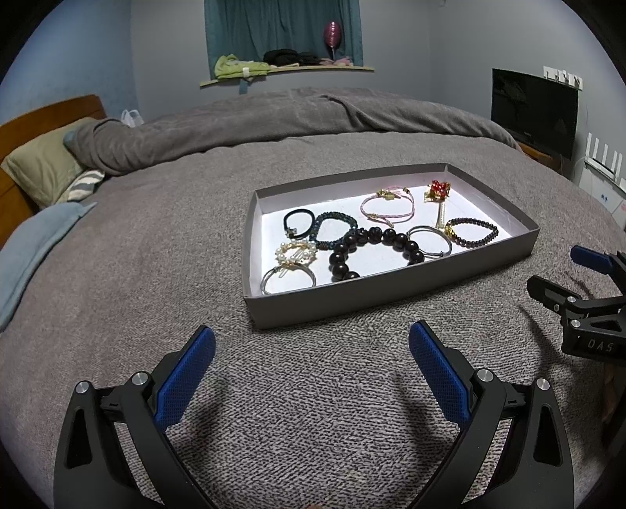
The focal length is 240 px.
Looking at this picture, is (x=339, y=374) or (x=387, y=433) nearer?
(x=387, y=433)

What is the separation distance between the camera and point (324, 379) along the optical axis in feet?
0.433

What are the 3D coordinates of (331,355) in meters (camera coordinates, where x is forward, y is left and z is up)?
(0.146, -0.012, -0.062)

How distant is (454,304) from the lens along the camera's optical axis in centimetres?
16.3

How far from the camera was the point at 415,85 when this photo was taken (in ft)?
6.190

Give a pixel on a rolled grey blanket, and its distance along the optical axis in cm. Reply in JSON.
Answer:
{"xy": [274, 118], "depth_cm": 64.4}

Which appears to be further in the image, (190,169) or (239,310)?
(190,169)

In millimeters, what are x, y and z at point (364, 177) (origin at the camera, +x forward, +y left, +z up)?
(309, -70, 111)

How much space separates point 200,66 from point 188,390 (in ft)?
7.998

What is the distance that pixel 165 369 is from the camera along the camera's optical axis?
0.069 meters

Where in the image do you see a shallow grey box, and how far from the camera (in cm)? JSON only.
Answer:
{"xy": [352, 298], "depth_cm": 16.1}

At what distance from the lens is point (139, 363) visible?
0.466 feet

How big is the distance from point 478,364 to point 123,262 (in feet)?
1.301

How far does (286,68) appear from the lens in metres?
1.674

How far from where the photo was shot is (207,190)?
0.402 meters

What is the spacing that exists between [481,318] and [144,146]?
0.980 metres

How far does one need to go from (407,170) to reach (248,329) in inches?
11.56

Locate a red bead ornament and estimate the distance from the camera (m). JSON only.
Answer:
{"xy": [438, 190], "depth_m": 0.285}

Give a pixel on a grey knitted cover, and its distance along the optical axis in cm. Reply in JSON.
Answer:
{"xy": [313, 411], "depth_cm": 11.5}

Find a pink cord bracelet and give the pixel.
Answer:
[387, 206]

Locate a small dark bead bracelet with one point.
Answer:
[475, 233]

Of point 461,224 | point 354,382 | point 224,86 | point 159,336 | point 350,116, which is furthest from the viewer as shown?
point 224,86

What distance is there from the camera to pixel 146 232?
0.309 meters
